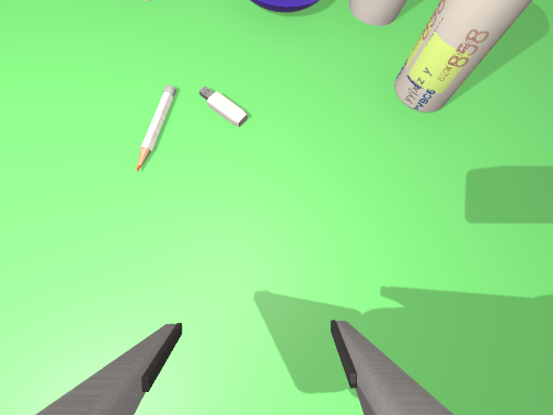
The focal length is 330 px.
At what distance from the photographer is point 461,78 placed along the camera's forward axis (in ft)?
0.902

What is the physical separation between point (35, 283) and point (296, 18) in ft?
1.107

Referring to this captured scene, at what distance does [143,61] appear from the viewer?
0.311 meters

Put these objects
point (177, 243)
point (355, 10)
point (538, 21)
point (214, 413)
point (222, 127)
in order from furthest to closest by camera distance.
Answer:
point (538, 21) > point (355, 10) > point (222, 127) > point (177, 243) > point (214, 413)

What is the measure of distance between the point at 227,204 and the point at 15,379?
17.5 cm

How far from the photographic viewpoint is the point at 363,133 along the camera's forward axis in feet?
0.992

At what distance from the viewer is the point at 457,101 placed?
32.7cm

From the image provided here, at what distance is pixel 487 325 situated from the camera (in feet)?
0.808

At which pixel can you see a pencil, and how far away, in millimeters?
(156, 124), 275 millimeters

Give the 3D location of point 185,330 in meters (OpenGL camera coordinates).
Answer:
(-0.062, -0.084, -0.226)

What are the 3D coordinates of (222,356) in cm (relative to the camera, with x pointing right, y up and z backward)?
(-3.6, -10.0, -22.2)

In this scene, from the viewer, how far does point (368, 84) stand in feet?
1.066

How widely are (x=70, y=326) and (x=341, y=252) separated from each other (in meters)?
0.196

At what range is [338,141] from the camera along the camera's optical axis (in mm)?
296

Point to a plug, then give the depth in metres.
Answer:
[223,106], 0.287 metres

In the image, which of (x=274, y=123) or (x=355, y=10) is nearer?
(x=274, y=123)

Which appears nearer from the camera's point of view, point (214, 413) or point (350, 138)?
point (214, 413)

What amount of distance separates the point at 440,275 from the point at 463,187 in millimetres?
85

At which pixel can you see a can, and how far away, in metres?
(453, 47), 0.249 metres

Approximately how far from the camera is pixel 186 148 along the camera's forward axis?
0.919 ft
